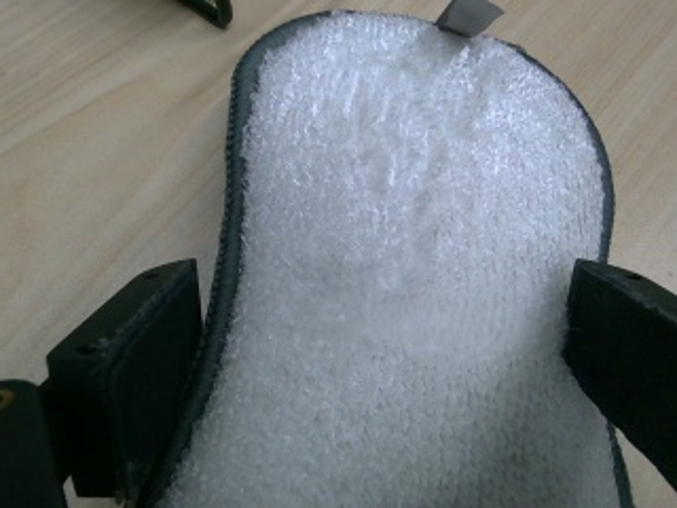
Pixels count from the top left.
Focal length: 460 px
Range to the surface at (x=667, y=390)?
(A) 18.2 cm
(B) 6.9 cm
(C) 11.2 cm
B
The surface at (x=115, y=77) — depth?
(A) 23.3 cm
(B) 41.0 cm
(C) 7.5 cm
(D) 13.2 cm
D
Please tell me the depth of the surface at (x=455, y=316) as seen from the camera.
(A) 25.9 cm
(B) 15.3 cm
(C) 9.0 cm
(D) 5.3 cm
C
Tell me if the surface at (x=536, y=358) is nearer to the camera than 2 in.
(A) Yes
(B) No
B
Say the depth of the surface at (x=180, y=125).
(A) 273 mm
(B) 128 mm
B
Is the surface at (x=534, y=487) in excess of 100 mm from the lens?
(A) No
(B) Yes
A
